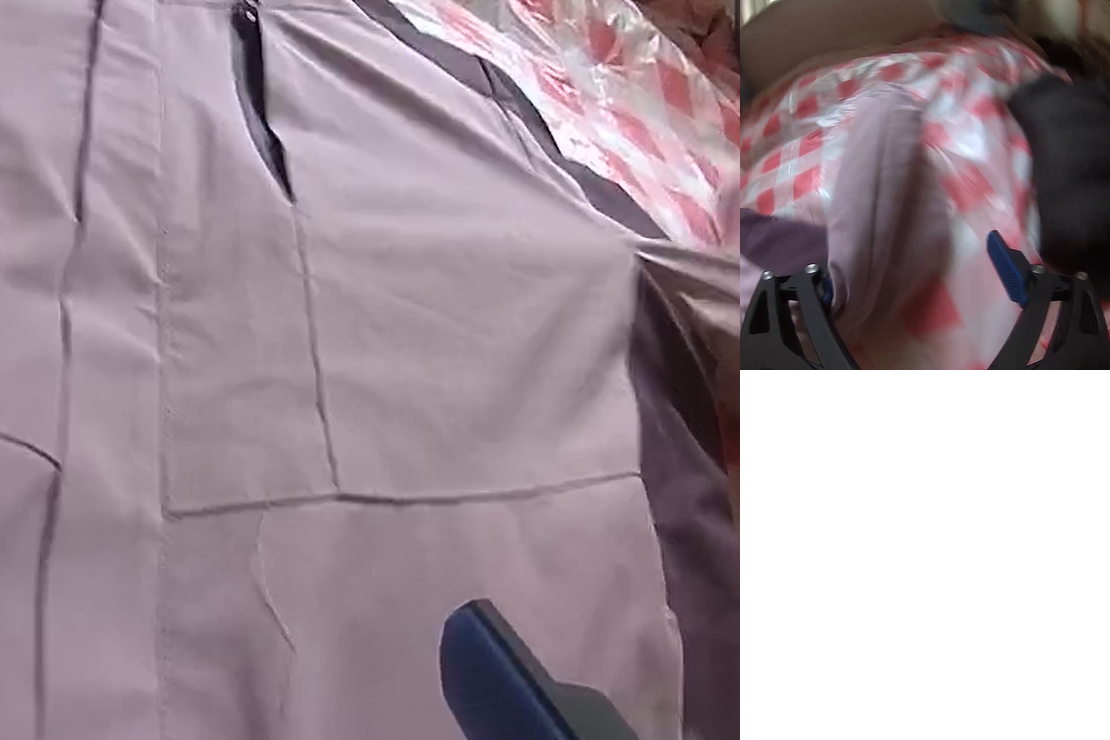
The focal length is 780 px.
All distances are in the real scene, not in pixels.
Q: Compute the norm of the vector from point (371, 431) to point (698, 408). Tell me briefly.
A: About 19.2 cm apart.
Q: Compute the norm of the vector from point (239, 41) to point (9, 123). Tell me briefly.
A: About 14.6 cm apart.
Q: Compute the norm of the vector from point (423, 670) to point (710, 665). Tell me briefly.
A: About 14.0 cm apart.
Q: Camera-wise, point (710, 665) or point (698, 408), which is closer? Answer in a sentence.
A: Point (710, 665) is in front.
